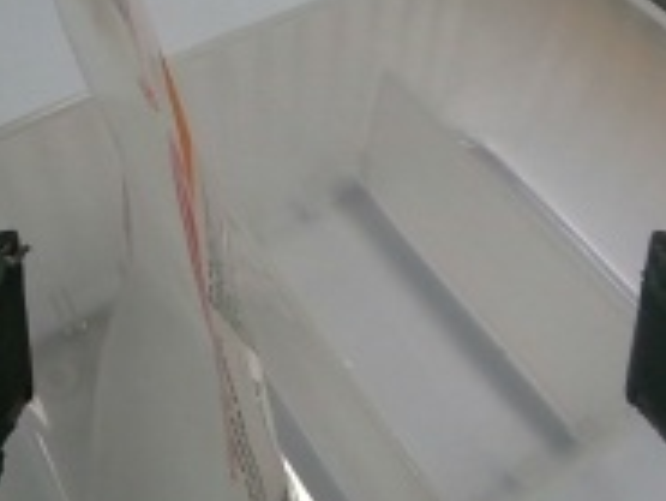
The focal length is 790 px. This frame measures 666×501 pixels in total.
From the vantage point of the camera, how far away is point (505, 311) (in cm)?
26.7

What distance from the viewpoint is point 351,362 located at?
272mm

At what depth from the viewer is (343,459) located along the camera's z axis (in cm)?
25.3

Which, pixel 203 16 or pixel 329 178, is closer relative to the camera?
pixel 329 178

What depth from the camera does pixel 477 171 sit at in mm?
247

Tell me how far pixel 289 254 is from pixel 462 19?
104mm

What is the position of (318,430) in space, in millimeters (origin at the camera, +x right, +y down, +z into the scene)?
(-5, 58, 256)

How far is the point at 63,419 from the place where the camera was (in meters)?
0.251

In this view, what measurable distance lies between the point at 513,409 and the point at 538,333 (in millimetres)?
30

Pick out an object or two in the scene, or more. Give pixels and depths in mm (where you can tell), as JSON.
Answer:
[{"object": "translucent plastic bin", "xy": [653, 106], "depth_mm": 257}, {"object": "orange-and-white pouch", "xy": [174, 340]}]

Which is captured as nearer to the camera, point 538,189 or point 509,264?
point 509,264

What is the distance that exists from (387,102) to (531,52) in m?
0.058

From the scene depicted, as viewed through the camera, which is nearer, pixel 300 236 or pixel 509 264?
pixel 509 264

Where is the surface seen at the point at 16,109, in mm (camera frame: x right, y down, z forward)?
(-136, -60, 323)

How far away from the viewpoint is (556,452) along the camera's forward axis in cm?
26.3

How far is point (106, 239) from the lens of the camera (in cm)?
25.1

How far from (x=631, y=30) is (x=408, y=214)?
0.312ft

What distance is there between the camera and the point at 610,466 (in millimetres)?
260
